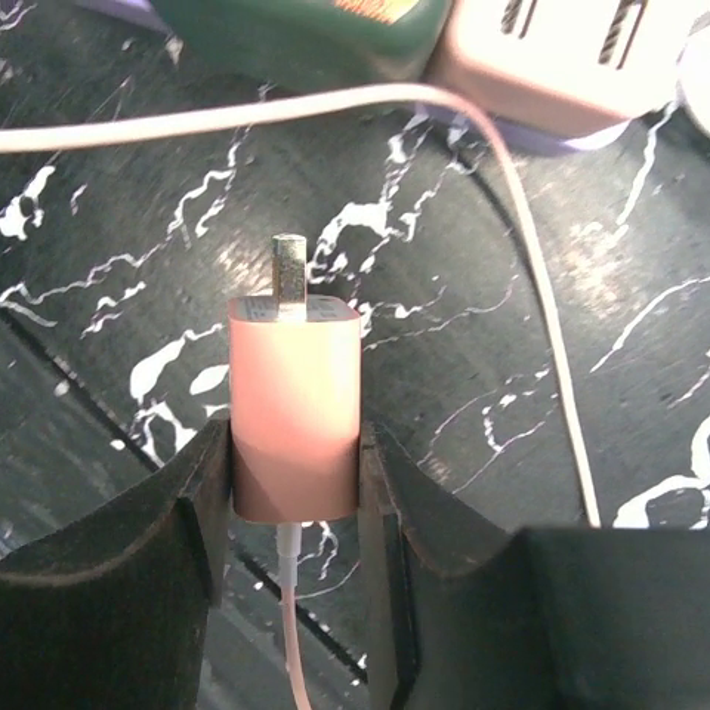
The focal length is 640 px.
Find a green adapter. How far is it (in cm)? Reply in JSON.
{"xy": [312, 45], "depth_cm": 11.2}
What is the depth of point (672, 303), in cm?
19.4
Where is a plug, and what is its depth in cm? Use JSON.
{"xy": [561, 62], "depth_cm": 11.0}
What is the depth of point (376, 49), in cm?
10.7
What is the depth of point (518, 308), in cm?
19.8
